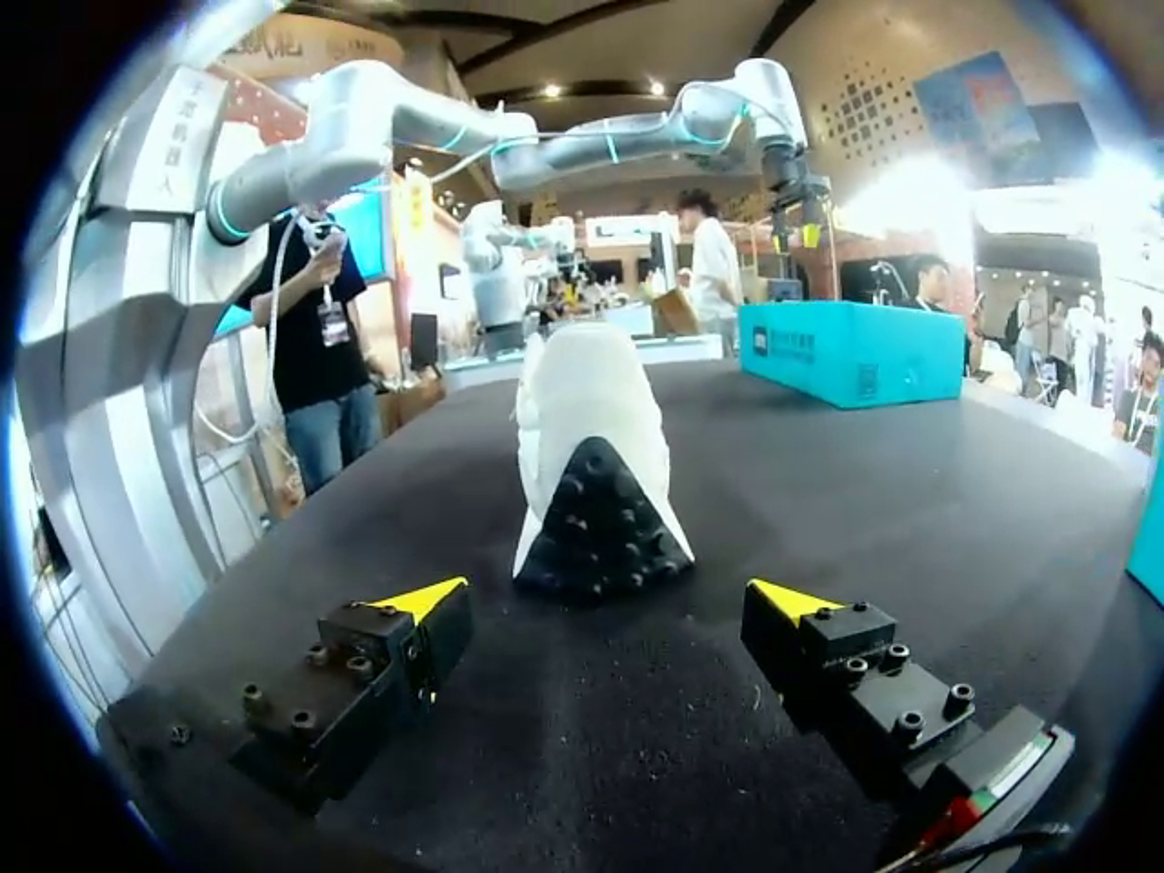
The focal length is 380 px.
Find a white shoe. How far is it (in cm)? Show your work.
Position in the image: (601, 535)
Edge pixels: (551, 336), (609, 594)
Size in pixels = √((609 − 551)² + (594 − 336)²) = 264 px
Real size ≈ 11.6 cm
Distance from the camera = focal length × real size / size in pixels = 380 × 11.6 / 264 = 16.7 cm
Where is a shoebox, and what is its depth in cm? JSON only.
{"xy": [859, 355], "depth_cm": 40.4}
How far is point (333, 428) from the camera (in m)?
0.932
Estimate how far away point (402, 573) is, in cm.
20.0
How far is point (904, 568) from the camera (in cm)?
15.2
